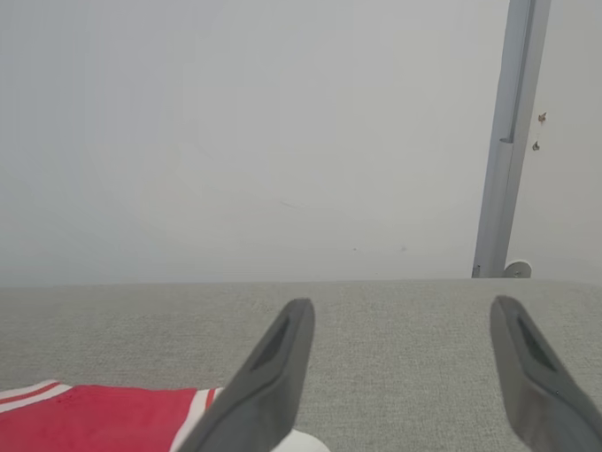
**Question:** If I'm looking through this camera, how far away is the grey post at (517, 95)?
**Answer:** 0.54 m

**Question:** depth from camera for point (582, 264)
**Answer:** 0.64 m

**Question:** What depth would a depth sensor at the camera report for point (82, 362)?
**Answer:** 0.33 m

